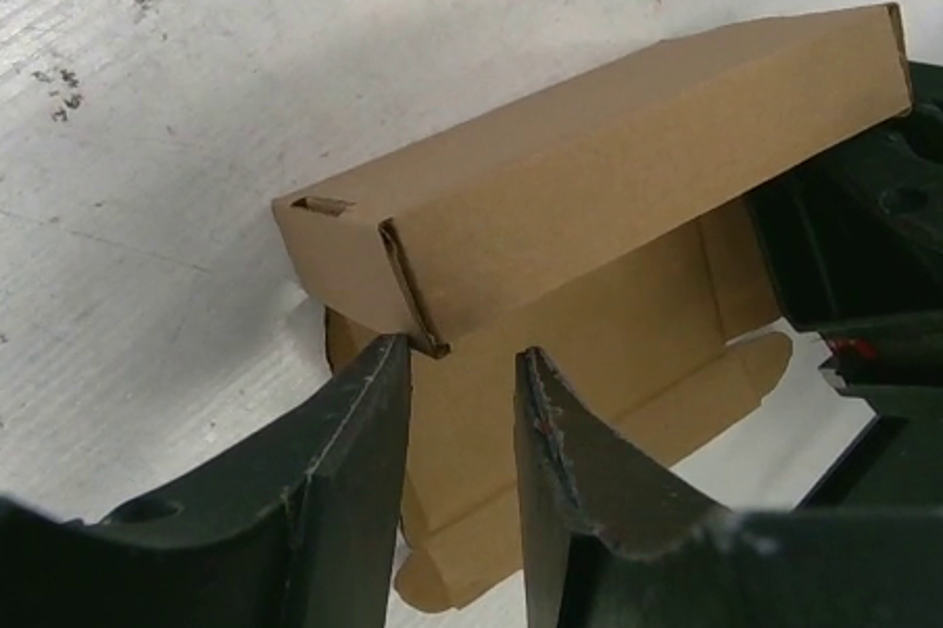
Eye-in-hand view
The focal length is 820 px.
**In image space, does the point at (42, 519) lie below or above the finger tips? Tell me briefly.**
In the image, the point at (42, 519) is below the finger tips.

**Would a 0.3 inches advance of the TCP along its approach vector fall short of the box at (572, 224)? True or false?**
true

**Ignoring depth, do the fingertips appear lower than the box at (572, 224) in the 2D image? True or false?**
True.

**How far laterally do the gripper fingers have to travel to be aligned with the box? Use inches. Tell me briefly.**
From here, 0.8 inches to the right.

